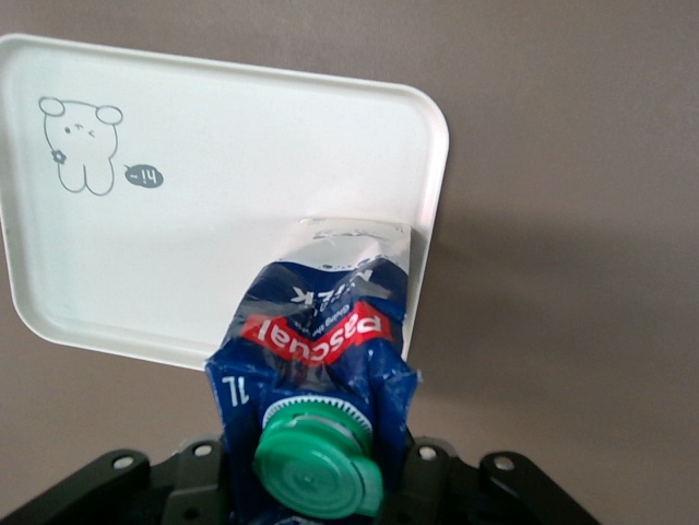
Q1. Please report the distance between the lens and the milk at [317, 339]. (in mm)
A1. 136 mm

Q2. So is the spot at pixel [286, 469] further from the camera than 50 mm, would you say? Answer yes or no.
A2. yes

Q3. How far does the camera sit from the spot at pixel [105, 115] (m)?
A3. 0.287 m

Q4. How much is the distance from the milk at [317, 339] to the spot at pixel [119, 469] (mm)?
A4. 63 mm

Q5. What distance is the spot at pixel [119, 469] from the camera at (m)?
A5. 0.105 m

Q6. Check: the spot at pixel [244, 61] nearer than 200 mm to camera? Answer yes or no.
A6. no

